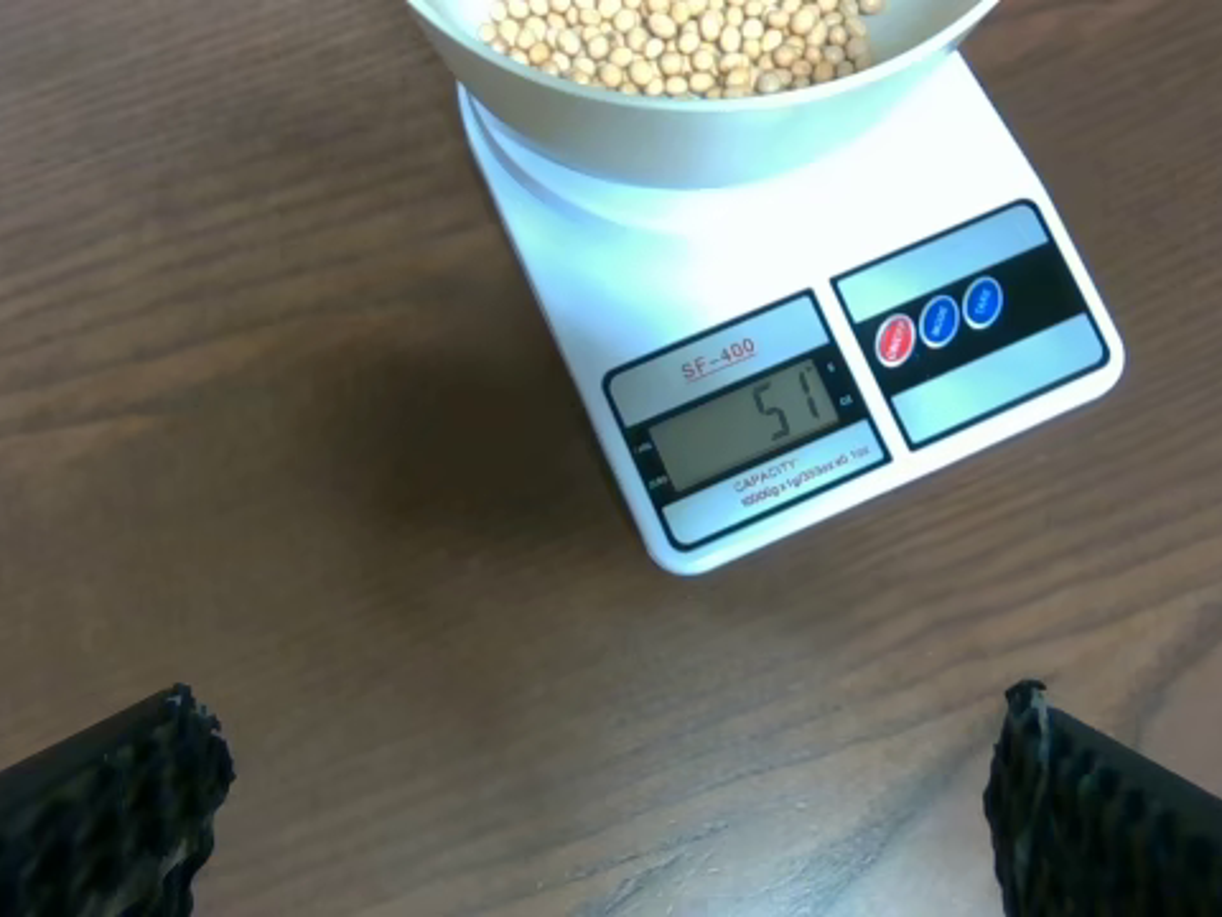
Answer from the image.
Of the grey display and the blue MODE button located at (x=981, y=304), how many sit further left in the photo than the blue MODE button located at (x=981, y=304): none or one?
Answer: One.
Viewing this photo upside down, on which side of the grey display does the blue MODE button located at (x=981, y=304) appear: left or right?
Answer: Left.
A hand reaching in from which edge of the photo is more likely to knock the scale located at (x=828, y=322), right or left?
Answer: Right.
